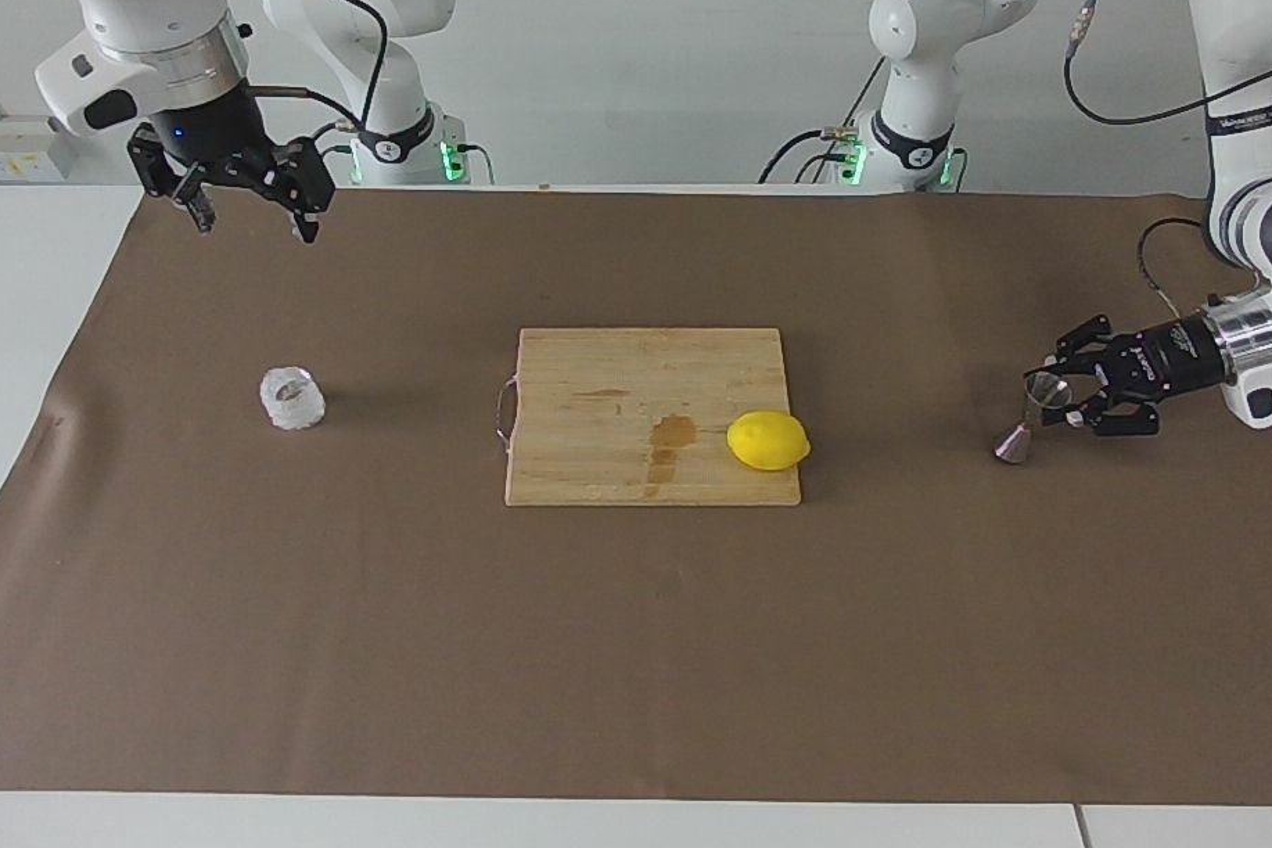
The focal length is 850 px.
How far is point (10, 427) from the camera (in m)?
1.003
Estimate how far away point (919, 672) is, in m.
0.852
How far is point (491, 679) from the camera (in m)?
0.842
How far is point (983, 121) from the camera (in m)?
1.940
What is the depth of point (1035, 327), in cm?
110.7
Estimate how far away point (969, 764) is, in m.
0.800
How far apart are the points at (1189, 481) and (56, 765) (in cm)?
122.1
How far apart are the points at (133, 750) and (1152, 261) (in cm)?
134.8
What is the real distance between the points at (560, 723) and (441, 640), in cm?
14.8
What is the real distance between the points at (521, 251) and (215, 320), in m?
0.407
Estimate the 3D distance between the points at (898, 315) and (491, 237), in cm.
56.8
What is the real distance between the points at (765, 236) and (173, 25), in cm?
82.1
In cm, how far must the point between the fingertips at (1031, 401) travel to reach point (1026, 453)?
9.8
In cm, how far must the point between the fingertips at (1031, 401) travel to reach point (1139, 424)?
10.6
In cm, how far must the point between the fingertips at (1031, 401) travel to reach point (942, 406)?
12.8
